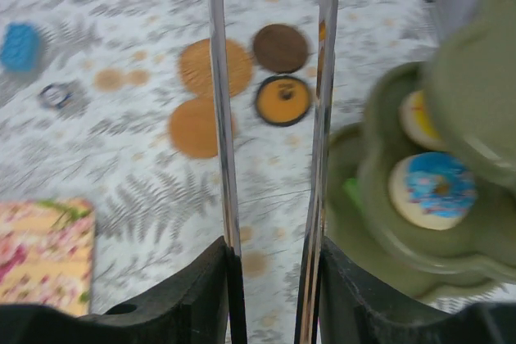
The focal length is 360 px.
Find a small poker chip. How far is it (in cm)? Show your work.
Pixel: (56, 94)
Edges: (38, 96), (70, 96)
Span in pixels = 70 - 38 = 32 px
Physical span ≈ 4.2 cm
Depth = focal length × physical span / span in pixels = 360 × 4.2 / 32 = 47.2 cm
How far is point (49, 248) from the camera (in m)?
0.411
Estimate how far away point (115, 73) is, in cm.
49.7
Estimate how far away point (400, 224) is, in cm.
30.4
